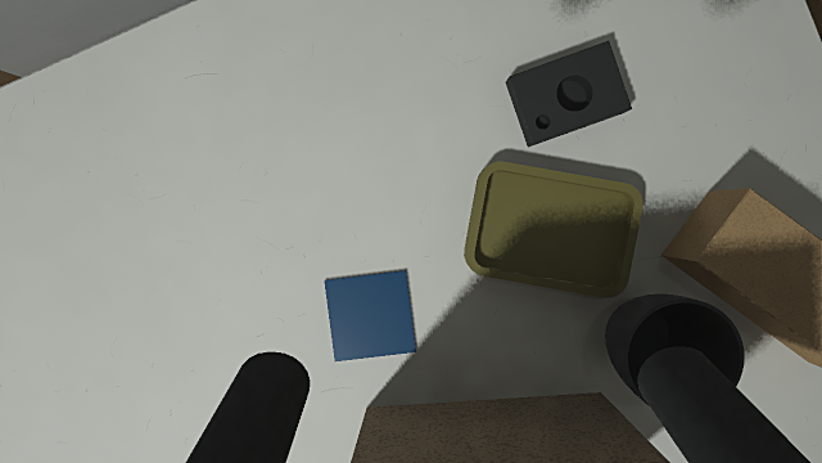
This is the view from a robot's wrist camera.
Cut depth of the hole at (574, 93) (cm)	1.2
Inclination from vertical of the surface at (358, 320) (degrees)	90
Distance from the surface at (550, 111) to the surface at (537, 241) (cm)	7.8
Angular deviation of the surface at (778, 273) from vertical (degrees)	90
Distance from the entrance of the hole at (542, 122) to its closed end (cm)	0.7
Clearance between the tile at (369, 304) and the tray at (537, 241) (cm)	3.8
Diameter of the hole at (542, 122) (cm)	0.9
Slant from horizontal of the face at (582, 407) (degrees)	90
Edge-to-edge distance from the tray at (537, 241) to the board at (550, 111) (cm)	1.3
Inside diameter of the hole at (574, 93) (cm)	2.1
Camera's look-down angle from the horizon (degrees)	87
